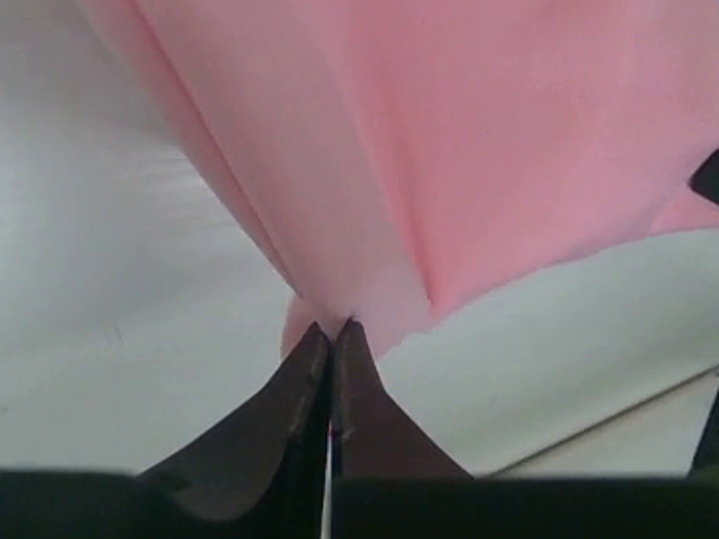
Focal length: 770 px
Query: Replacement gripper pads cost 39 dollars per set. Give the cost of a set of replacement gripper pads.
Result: 39 dollars
Query: Which is farther away in this picture, the surface at (371, 385) or the surface at (40, 334)?
Result: surface at (40, 334)
Query: What's the length of the vector from the light pink soft cotton t-shirt at pixel (404, 20) to the surface at (371, 385) (centimeters)? Leave out the unit.
Result: 12.0
Query: Give the depth of the light pink soft cotton t-shirt at pixel (404, 20) relative to the camera. Give it in centimeters. Leave out the unit.
Result: 19.6
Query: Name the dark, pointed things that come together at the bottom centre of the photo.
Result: gripper fingers
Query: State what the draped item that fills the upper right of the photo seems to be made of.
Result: soft fabric
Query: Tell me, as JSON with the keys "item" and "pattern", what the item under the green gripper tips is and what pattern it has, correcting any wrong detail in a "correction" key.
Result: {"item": "piece of cloth", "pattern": "plain", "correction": "the gripper tips are dark, not green"}
